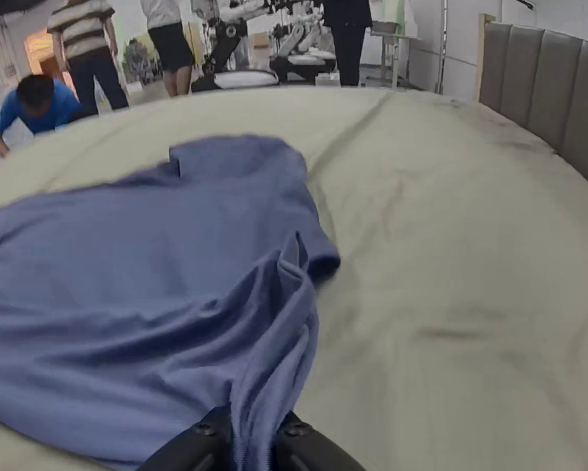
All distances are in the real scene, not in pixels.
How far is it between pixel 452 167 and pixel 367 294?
1.074 ft

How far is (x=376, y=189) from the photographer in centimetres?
35.7

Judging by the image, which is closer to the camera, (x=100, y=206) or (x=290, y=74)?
(x=100, y=206)

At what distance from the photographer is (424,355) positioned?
0.18 m

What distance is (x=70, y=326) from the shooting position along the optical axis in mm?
160

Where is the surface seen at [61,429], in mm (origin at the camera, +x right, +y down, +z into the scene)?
(-141, 114, 113)

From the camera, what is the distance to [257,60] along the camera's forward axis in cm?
248.1

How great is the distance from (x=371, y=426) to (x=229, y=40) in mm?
2696

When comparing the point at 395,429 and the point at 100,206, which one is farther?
the point at 100,206

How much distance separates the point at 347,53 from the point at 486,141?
206.6cm

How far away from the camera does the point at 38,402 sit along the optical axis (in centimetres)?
12.2

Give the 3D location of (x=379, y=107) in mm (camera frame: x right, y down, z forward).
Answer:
(224, -331, 714)

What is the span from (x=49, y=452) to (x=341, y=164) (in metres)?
0.45

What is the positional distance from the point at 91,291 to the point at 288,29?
4231 mm

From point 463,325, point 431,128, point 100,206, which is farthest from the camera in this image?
point 431,128

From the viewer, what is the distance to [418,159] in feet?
1.46

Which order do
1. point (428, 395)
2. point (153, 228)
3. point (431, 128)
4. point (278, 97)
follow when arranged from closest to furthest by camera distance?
point (428, 395)
point (153, 228)
point (431, 128)
point (278, 97)

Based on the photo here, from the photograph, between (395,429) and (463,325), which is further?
(463,325)

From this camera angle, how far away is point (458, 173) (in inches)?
16.41

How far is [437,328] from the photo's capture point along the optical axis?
197mm

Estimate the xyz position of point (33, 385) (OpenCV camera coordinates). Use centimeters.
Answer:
(-18.0, 9.7, 13.0)

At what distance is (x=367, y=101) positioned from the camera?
0.79 m

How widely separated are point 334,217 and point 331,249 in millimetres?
69
